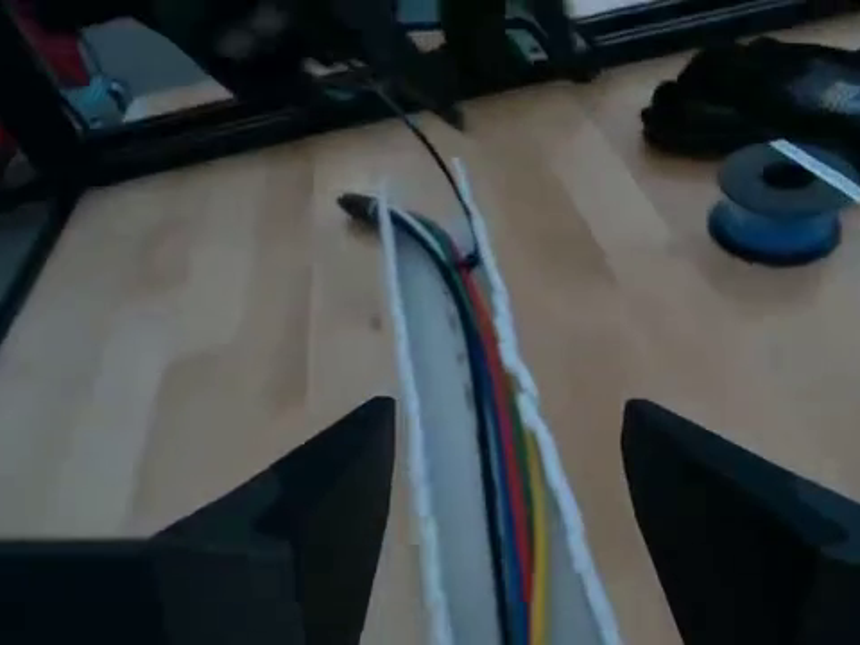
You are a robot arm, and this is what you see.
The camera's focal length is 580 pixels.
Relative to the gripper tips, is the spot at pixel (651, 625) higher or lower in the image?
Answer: In the image, the spot at pixel (651, 625) appears lower than the gripper tips.
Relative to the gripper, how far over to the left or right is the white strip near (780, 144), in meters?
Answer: The lateral shift required before the jaws line up with the white strip near (780, 144) is 0.177 m right.
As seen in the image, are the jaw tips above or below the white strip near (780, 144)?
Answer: The jaw tips appear below the white strip near (780, 144) in the image.
